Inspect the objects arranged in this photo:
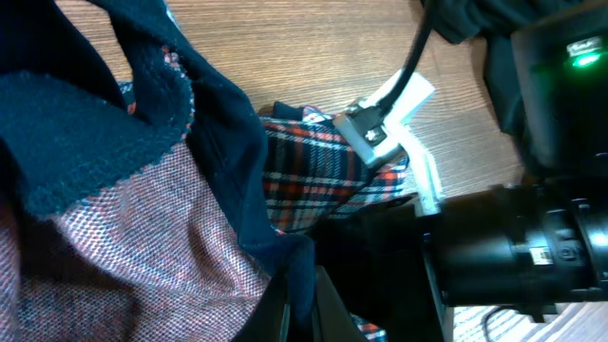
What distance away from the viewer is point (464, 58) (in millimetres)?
348

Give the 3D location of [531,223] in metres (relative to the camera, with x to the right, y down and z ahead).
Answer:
(0.098, 0.022, 0.131)

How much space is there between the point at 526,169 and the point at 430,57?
0.179 metres

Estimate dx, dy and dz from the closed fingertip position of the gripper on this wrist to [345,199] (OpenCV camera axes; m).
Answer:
(0.026, -0.017, 0.097)

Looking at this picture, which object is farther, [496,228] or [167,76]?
[496,228]

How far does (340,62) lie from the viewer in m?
0.277

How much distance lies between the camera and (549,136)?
0.124m

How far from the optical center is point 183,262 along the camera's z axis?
155 millimetres

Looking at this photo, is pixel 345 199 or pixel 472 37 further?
pixel 472 37

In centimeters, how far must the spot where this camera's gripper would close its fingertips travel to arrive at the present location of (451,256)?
8.0

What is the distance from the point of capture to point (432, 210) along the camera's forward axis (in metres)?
0.151

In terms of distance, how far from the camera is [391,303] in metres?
0.141

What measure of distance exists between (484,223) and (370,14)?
24.2 cm

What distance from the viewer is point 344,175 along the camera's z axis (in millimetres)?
187

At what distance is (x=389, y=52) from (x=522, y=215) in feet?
0.714

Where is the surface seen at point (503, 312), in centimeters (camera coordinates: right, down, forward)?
(20.1, 14.2, 30.7)

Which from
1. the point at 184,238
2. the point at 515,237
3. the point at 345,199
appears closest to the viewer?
the point at 515,237

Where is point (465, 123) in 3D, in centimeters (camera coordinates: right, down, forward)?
(17.3, -5.2, 33.0)

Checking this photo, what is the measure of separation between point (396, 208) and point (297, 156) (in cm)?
6.0

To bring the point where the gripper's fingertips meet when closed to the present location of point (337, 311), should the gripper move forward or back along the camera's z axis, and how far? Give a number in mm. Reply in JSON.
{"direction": "back", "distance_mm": 30}

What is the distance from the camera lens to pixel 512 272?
0.132 m

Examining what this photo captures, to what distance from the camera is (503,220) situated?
13.6 cm

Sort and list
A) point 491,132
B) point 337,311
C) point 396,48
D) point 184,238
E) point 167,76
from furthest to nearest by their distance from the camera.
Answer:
1. point 491,132
2. point 396,48
3. point 184,238
4. point 167,76
5. point 337,311

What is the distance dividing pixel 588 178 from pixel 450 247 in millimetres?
62

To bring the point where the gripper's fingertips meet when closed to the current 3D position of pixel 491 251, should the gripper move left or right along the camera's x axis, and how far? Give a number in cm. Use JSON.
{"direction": "right", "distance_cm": 8.3}

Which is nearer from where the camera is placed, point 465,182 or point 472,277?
point 472,277

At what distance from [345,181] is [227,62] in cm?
13.1
